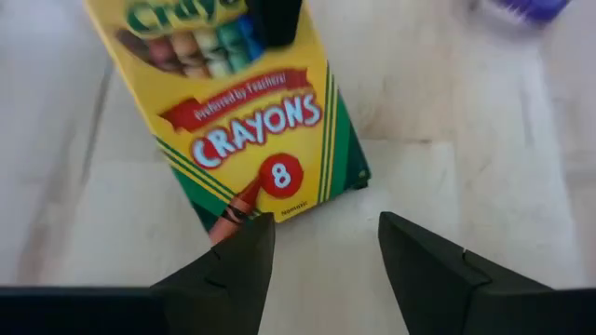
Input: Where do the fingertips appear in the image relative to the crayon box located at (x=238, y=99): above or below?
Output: below
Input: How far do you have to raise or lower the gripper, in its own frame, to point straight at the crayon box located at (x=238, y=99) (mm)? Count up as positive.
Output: 42
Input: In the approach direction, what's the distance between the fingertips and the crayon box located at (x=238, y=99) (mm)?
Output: 13
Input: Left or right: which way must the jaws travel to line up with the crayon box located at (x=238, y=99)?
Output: left
